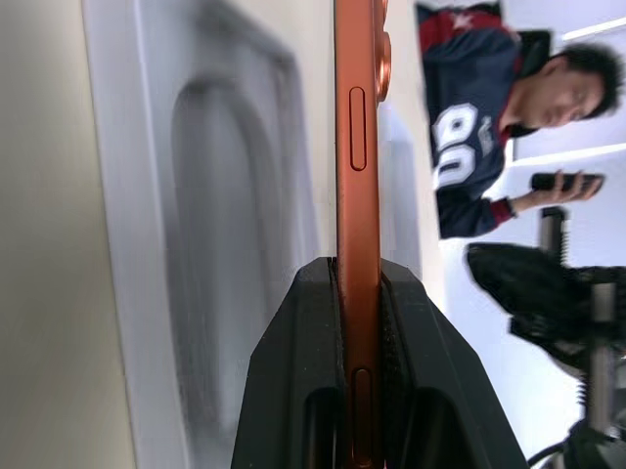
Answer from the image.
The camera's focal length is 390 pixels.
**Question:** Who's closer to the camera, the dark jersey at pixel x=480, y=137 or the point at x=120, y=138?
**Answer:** the point at x=120, y=138

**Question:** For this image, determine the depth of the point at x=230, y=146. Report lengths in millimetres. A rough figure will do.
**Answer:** 160 mm

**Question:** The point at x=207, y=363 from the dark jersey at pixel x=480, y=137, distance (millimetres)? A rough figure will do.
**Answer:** 975 mm

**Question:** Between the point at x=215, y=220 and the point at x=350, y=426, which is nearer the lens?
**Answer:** the point at x=350, y=426

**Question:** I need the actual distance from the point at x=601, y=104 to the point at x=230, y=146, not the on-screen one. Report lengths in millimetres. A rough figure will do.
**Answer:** 1097 mm

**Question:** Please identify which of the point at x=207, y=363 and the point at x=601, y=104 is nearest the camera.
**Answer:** the point at x=207, y=363

